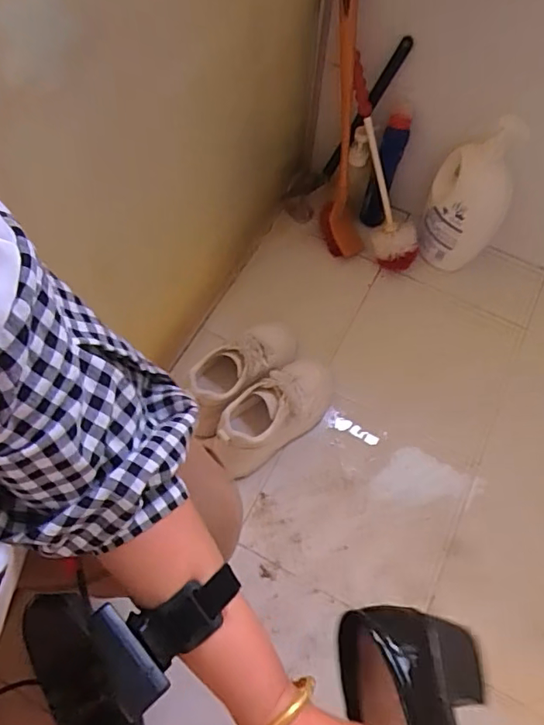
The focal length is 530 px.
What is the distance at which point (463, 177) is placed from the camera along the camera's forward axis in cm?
94.1

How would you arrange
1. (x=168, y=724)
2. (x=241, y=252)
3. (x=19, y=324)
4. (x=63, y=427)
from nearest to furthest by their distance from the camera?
(x=19, y=324)
(x=63, y=427)
(x=168, y=724)
(x=241, y=252)

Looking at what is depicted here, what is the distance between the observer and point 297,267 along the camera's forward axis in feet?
3.546

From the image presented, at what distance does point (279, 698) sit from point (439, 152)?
3.397 feet

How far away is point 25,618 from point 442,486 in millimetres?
635

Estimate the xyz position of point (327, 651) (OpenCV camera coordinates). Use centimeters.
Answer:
(7.9, 40.9, 75.3)

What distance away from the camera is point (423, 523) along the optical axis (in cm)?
84.5

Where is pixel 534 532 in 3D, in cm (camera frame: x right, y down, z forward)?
(41.6, 27.0, 84.0)

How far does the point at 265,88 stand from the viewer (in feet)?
2.813

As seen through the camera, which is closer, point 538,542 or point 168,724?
point 168,724

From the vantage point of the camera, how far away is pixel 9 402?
0.247 metres

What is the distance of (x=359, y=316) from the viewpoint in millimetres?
1032

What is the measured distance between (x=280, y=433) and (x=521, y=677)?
0.481m

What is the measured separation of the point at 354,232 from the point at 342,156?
5.65 inches

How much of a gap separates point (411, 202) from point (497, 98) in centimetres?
31.6

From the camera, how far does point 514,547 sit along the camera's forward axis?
828 mm

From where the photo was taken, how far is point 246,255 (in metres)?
1.025

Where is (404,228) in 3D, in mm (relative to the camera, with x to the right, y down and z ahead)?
(249, -252, 995)

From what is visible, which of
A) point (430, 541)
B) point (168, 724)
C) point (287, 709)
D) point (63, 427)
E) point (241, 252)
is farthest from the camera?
point (241, 252)

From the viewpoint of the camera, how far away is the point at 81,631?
673 millimetres

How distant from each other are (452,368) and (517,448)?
178mm

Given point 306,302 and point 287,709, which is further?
point 306,302

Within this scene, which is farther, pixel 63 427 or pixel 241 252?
pixel 241 252
